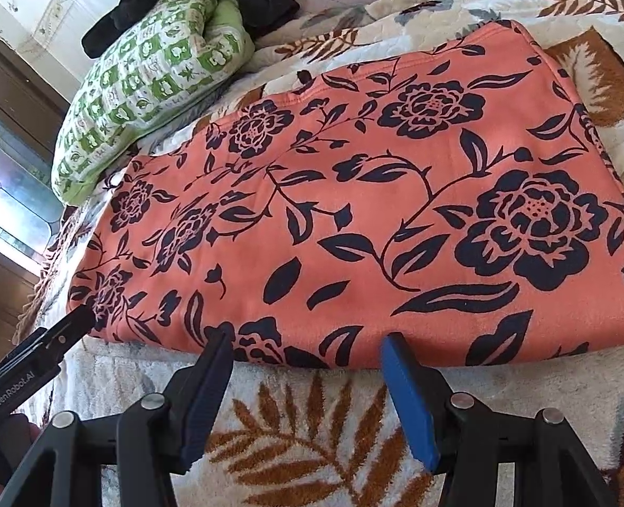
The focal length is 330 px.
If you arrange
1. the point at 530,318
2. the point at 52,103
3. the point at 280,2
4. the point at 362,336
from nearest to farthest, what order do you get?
the point at 530,318, the point at 362,336, the point at 280,2, the point at 52,103

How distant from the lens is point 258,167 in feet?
0.805

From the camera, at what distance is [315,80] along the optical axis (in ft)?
0.912

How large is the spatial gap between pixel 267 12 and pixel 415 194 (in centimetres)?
43.0

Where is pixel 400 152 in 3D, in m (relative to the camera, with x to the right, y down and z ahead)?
(0.053, -0.060, 0.182)

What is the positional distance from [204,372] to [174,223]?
20.6cm

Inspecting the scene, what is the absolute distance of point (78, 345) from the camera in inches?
11.56

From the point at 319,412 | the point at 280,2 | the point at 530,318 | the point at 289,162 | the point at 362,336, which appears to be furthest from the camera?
the point at 280,2

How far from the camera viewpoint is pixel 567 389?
0.328 ft

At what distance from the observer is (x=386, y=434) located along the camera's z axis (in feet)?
0.436

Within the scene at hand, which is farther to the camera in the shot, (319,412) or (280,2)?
(280,2)

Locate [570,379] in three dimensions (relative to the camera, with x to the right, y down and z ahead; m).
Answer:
(0.115, 0.056, 0.101)

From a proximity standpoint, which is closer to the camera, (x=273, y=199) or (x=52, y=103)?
(x=273, y=199)

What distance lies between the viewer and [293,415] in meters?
0.158

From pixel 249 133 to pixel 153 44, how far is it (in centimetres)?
27.6

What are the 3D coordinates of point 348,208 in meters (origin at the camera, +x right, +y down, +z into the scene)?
(0.021, -0.025, 0.183)

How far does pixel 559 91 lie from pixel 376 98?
0.146 metres

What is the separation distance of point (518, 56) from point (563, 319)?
0.194 metres

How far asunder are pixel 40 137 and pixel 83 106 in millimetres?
669

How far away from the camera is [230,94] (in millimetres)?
445

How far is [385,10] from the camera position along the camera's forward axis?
0.359 metres

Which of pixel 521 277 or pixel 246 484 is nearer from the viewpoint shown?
pixel 521 277

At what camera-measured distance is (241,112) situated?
321mm
